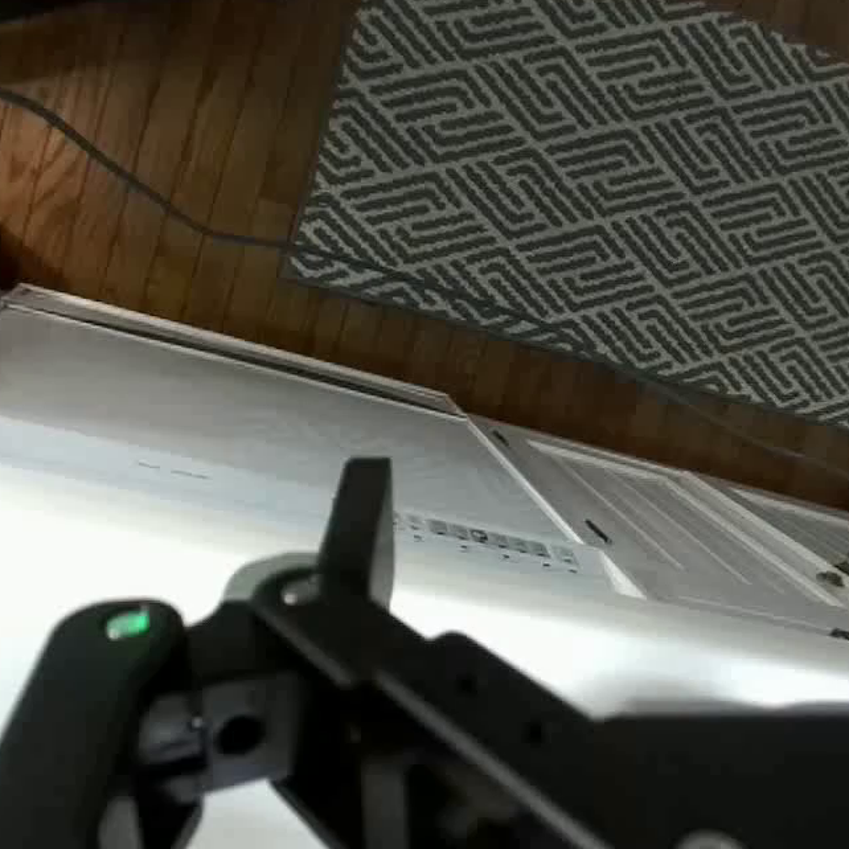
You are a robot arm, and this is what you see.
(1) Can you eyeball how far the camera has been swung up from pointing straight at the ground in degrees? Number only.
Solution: 19
